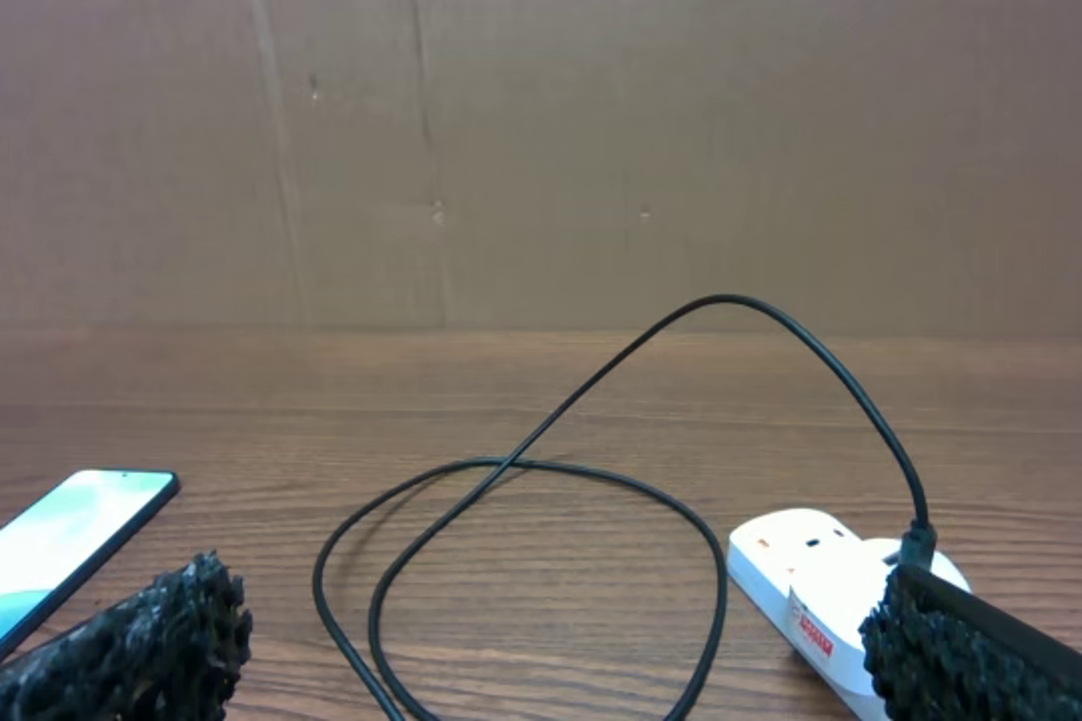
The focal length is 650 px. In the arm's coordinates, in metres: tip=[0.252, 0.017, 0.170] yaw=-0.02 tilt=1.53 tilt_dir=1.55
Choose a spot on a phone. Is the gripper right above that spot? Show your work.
Phone: pixel (5, 587)
Going straight down, the gripper lands: below the image
Offset right in the image ≈ -0.297 m
Offset up in the image ≈ 0.175 m
Image right, in the arm's axes = (cos(yaw), sin(yaw)) = (cos(-0.02), sin(-0.02)) = (1.000, -0.020)
Image up, in the arm's axes = (-sin(yaw), cos(yaw)) = (0.020, 1.000)
Move = offset right · image right + offset up · image up = -0.297 · (1.000, -0.020) + 0.175 · (0.020, 1.000) = (-0.293, 0.181) m
Goal = tip + move = (0.252, 0.017) + (-0.293, 0.181) = (-0.041, 0.198) m
Length of the move = √((-0.293)² + 0.181²) = 0.344 m
Lined up (within 0.02 m)? 0.344 ≥ 0.02, so no
